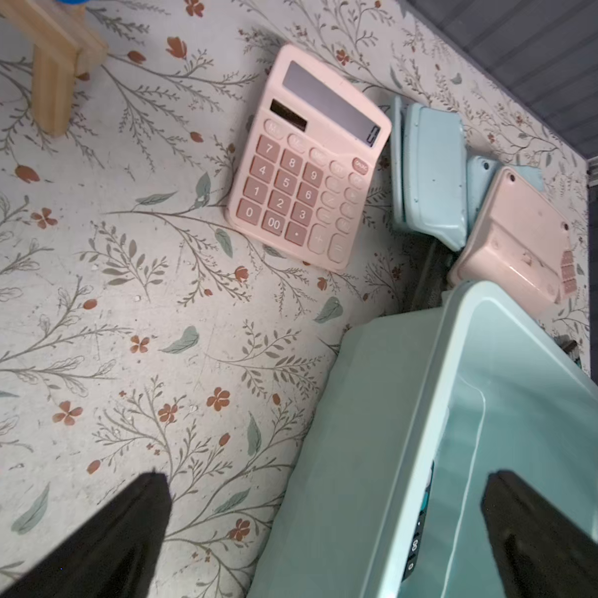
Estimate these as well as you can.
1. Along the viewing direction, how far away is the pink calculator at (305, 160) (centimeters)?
28.7
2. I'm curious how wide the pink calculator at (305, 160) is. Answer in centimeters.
11.9
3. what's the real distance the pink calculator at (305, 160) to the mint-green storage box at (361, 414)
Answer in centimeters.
19.8
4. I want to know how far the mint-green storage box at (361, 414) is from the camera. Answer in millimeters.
230
